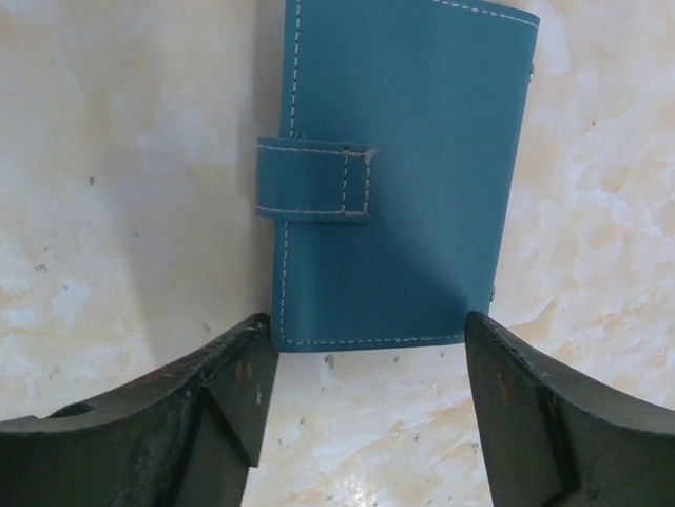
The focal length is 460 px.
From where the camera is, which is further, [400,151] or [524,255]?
[524,255]

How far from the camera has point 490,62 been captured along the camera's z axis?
13.0cm

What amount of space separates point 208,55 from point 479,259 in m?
0.101

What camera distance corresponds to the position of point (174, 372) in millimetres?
95

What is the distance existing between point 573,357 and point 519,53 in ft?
0.437

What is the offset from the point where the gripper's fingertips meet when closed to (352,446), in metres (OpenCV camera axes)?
(-0.003, 0.055, 0.031)

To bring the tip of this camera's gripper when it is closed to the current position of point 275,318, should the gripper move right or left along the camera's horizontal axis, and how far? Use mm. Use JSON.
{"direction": "left", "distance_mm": 28}

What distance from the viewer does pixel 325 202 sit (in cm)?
12.8

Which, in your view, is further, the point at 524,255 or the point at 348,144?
the point at 524,255

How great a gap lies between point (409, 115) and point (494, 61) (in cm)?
3.1

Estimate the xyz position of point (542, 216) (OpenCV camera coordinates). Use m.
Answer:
(0.079, -0.014, 0.168)

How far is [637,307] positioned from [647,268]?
1.9 centimetres

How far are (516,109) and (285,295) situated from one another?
9.1cm

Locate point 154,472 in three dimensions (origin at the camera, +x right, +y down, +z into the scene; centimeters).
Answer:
(-2.7, 3.3, 7.0)

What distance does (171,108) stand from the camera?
130 mm

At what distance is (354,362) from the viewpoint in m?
0.168

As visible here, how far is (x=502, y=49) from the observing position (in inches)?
5.12

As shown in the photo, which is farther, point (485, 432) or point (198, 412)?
point (485, 432)

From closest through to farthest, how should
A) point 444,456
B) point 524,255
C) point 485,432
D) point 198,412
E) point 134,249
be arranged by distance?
point 198,412 → point 485,432 → point 134,249 → point 524,255 → point 444,456

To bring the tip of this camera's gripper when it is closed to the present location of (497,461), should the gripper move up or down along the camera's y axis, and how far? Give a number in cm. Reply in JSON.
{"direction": "down", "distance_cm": 2.8}

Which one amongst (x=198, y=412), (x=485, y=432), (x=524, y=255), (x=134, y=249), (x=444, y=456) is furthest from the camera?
(x=444, y=456)

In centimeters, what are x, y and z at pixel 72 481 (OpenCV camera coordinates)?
(-3.1, 2.6, 5.5)

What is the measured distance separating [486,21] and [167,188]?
0.339 feet

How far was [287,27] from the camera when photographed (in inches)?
4.70

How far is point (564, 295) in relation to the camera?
18.3cm

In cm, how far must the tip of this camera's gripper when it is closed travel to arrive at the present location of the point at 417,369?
4.2

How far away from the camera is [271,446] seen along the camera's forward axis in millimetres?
171
